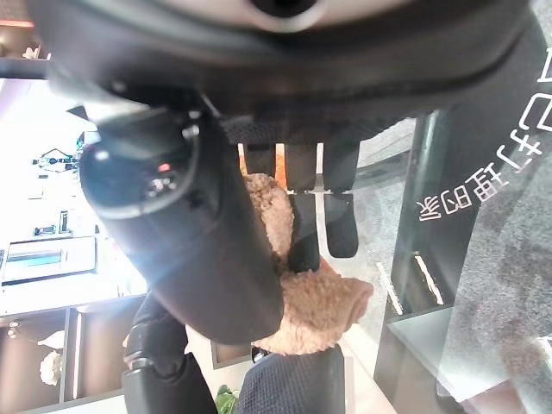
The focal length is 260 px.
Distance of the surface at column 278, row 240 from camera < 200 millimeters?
Yes.

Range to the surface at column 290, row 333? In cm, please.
I'd estimate 11.0 centimeters.

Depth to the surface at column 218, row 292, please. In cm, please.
Its depth is about 7.5 centimeters.

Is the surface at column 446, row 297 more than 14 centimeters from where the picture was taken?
Yes.

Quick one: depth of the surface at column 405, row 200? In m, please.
Its depth is about 0.313 meters.

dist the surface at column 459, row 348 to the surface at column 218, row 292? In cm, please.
31.7 centimeters or so.

